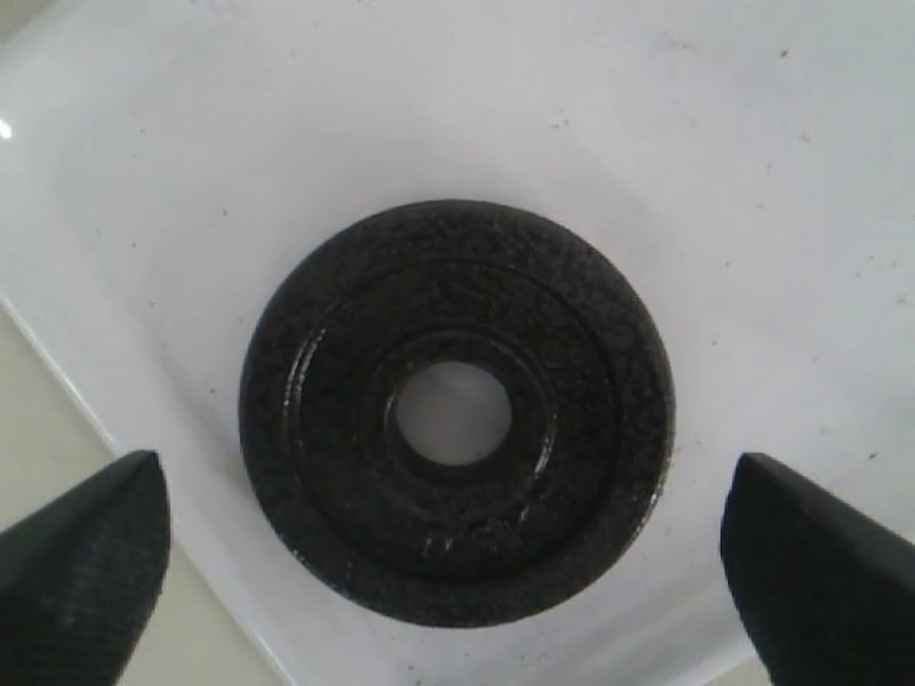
Tell me the sideways offset of the white tray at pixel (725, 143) relative to the end effector. Round it.
=> Right: 6 cm
Tell me how much farther the gripper must advance to line up with the white tray. Round it.
=> 5 cm
Gripper vs the white tray in the camera picture: move up or move down to point straight at it?
=> Up
